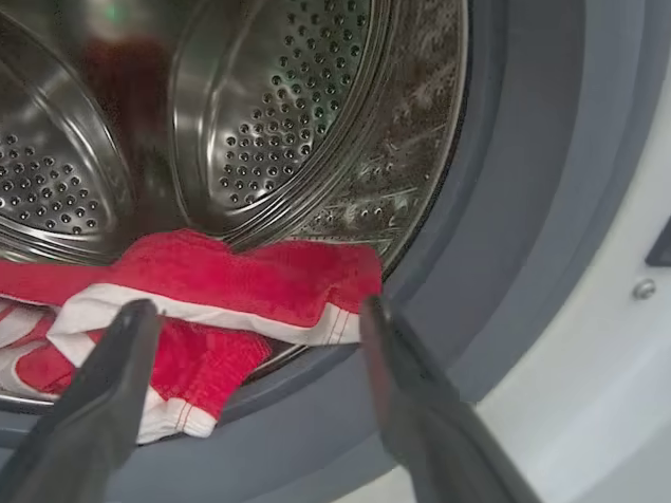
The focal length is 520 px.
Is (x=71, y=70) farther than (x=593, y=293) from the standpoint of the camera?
Yes

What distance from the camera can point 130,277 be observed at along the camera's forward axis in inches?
9.44

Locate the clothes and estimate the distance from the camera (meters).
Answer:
(215,279), 0.245 meters

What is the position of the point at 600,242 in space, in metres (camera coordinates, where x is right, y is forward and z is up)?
(0.088, 0.188, 0.003)

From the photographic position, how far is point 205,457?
23.8 cm

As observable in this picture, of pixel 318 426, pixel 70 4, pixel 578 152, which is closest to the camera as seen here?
pixel 578 152

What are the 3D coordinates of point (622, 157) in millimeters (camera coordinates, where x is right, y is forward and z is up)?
(84, 165, 28)

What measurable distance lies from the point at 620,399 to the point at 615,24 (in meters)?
0.16

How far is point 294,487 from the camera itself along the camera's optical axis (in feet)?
0.73

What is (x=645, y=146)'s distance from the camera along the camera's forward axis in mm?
173

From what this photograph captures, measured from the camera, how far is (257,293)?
0.811 ft

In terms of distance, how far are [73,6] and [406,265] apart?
30.4cm

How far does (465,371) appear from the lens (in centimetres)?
20.6

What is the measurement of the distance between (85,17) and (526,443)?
38.4cm

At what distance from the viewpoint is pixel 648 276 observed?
0.21 m

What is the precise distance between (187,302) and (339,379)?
0.260 feet

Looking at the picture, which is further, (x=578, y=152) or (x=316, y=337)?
(x=316, y=337)

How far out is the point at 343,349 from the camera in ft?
0.85
